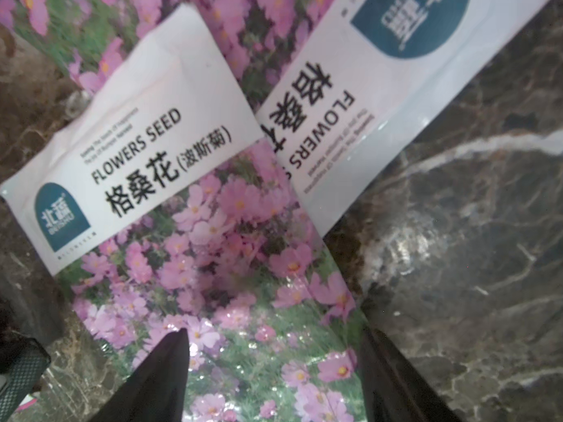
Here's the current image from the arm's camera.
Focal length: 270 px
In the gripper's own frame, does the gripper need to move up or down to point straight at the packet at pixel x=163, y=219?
up
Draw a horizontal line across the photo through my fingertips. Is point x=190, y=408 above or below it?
below
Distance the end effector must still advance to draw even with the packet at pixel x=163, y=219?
around 2.2 centimeters
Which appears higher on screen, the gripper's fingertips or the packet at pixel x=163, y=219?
the packet at pixel x=163, y=219
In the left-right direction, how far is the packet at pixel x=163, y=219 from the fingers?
3.9 centimeters to the left
